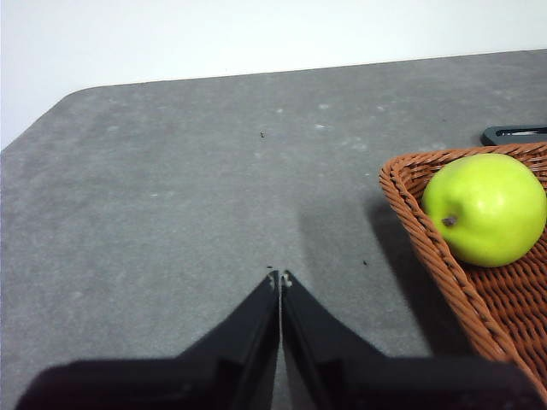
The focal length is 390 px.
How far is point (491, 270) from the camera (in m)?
0.266
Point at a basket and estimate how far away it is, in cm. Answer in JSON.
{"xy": [498, 303], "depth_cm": 24.2}
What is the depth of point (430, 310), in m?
0.259
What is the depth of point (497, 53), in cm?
73.6
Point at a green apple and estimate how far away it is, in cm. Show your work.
Position in the image: (485, 201)
Opposite edges: (457, 159), (521, 255)
Apparent size = √((521 − 457)² + (255 − 159)²) = 115 px
Physical size ≈ 7.1 cm
Depth = focal length × physical size / apparent size = 390 × 7.1 / 115 = 24.1 cm
